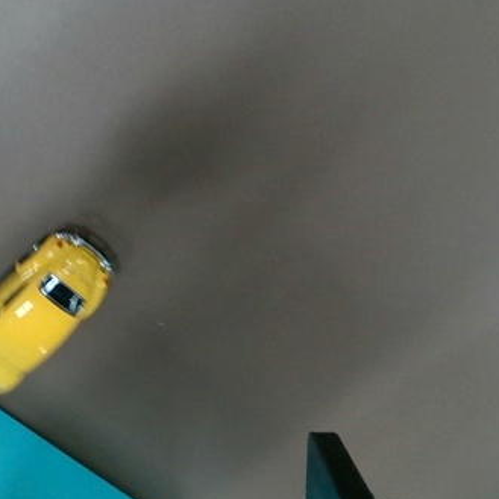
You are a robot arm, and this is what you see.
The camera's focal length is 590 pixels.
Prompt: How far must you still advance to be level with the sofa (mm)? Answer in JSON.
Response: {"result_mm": null}

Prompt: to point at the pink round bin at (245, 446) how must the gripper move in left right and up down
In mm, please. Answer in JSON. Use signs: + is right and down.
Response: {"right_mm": null, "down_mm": null}

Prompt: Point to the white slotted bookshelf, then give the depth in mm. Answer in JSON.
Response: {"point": null, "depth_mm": null}

